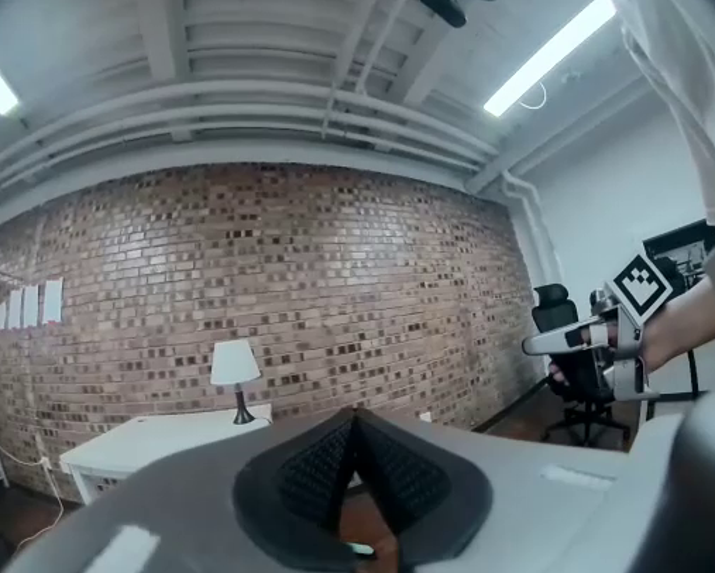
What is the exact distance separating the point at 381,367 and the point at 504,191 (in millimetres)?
2321

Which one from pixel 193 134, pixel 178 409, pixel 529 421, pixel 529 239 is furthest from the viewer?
pixel 529 239

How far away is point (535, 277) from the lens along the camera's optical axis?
7.417ft

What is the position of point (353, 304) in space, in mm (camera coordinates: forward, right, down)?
(1364, -27, 114)

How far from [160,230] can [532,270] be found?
12.110ft

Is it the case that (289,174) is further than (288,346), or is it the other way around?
(289,174)

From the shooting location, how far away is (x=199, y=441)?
56.4 cm

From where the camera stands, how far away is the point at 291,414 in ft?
3.457

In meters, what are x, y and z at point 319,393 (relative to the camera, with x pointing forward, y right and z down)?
(1.144, -0.224, 0.626)

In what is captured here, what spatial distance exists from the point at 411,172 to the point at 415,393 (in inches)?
76.32

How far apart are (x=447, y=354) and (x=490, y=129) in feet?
8.137

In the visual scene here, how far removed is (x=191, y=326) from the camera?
98.4 centimetres

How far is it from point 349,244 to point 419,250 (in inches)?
23.77

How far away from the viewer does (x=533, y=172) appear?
6.570ft

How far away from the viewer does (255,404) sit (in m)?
1.002

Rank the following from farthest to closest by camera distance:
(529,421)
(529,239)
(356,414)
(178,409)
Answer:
(529,239)
(529,421)
(178,409)
(356,414)

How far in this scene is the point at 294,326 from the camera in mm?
1195

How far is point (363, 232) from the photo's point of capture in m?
1.539

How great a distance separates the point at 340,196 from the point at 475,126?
181.7cm

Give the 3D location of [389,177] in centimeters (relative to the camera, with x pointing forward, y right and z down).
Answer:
(180.6, 29.2, -98.6)

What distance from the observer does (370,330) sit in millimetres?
1359

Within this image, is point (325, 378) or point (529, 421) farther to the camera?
point (529, 421)

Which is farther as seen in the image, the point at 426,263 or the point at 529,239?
the point at 529,239
